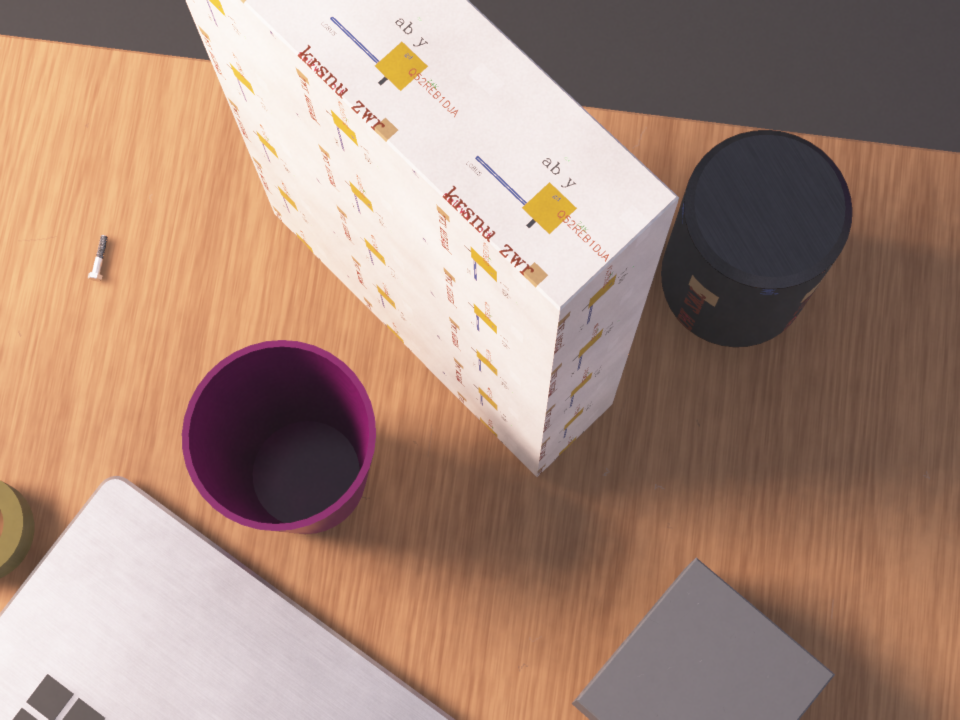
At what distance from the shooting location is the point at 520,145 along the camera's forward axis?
19.40 inches

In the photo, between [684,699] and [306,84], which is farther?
[684,699]

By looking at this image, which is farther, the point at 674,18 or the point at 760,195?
the point at 674,18

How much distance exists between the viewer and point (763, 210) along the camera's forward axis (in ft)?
2.253

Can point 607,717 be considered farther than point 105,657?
No

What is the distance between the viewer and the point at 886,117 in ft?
5.156

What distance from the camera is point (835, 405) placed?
777mm

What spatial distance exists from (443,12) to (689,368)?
12.74 inches

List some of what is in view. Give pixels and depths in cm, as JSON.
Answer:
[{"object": "box", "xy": [704, 661], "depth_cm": 69.6}]

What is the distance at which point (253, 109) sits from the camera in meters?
0.632

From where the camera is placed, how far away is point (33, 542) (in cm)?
76.6

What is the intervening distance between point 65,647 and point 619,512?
0.893ft

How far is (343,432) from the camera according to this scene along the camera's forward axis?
76.8 centimetres

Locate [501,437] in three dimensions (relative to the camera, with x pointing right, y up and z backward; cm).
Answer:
(1.0, -3.8, -76.4)

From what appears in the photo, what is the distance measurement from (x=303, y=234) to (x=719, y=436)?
22.9 centimetres

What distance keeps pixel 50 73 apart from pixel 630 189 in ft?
1.458

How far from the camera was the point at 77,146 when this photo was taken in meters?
0.816

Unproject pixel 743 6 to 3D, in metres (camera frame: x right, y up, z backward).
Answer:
(0.269, 0.361, -1.603)
